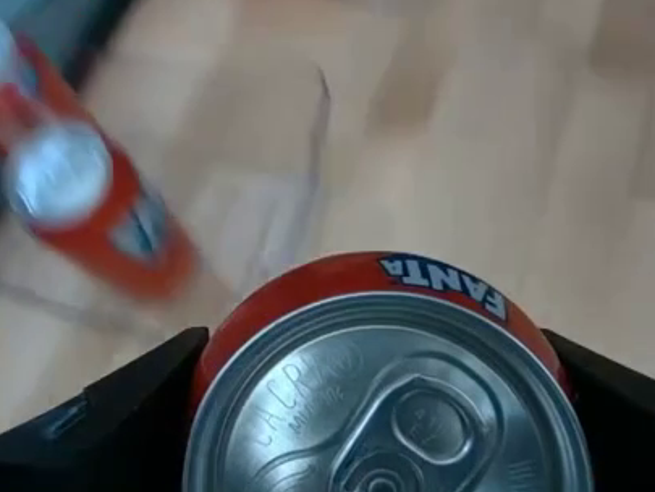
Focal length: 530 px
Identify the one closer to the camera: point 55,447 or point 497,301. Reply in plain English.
Between point 55,447 and point 497,301, the one that comes first in depth is point 55,447.
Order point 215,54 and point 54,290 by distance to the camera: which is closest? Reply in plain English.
Of the two, point 215,54 and point 54,290, the one nearest the camera is point 54,290.
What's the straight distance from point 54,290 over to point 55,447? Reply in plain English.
A string stretched from point 54,290 to point 55,447 would measure 34.2 centimetres.
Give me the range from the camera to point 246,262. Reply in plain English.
The camera is separated from point 246,262 by 35.5 centimetres.
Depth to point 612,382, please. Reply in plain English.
In camera coordinates, point 612,382 has a depth of 7.9 centimetres.
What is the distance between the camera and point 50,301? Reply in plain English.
The camera sees point 50,301 at a depth of 35.7 centimetres.
